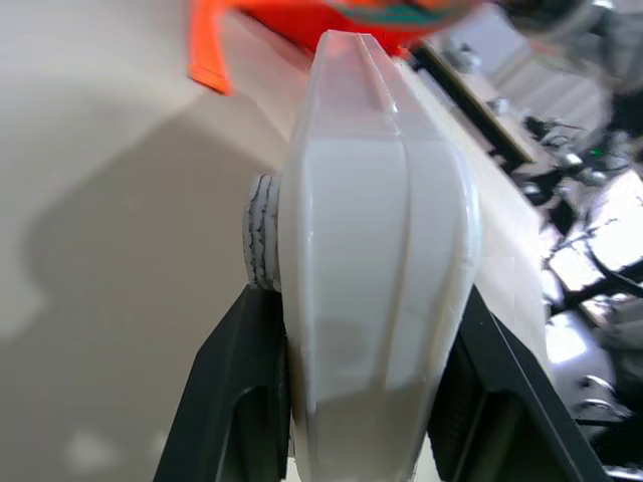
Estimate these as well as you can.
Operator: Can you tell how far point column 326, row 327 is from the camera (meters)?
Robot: It's 0.059 m away.
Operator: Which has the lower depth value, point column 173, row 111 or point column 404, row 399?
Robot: Looks like point column 404, row 399.
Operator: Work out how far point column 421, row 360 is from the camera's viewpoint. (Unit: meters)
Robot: Roughly 0.060 m.
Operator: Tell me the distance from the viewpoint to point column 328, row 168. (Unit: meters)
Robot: Roughly 0.059 m from the viewpoint.
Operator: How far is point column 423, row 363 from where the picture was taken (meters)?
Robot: Looks like 0.060 m.
